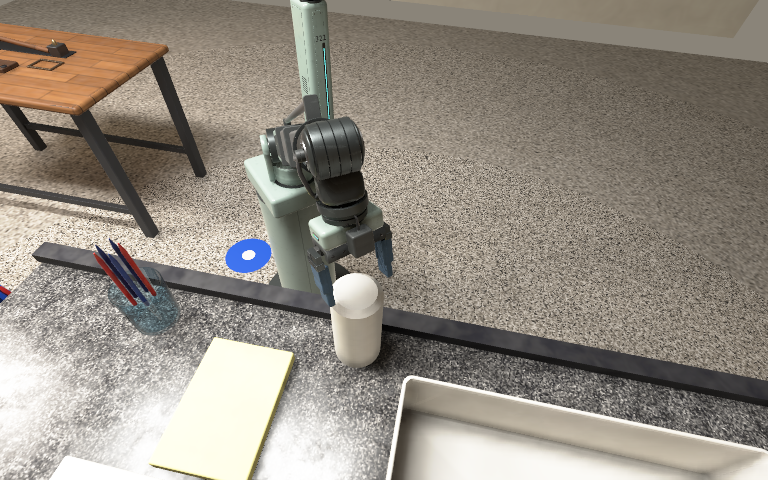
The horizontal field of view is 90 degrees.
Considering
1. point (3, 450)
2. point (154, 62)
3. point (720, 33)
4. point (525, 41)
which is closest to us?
point (3, 450)

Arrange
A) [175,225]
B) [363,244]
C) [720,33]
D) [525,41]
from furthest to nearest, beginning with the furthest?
[720,33] > [525,41] > [175,225] > [363,244]

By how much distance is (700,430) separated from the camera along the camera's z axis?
26.94 inches

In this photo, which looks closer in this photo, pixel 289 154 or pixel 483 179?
pixel 289 154

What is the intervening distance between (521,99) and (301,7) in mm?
3001

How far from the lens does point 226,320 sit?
79.1cm

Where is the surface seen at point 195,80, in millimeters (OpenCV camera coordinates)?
(-1764, -1492, 3613)

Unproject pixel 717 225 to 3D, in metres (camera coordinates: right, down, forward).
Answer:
(2.224, -0.097, 2.575)

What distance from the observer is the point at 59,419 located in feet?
2.147

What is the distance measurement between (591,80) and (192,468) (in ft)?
15.028

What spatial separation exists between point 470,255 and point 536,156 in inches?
48.34

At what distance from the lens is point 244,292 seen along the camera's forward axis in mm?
809

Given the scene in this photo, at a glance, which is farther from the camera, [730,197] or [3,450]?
[730,197]

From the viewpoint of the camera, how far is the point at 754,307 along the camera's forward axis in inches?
84.37

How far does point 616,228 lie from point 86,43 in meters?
3.277

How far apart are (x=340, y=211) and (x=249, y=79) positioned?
3.717 m

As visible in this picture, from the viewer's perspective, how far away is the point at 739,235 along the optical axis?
2.520m

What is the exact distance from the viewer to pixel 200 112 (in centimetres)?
324.8

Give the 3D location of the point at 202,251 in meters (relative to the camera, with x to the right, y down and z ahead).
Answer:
(-1.058, 0.067, 2.252)

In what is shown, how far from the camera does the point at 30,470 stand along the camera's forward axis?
23.77 inches

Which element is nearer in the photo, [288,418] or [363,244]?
[363,244]

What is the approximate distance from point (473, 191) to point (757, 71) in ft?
13.480

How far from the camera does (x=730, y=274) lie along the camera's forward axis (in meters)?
2.295
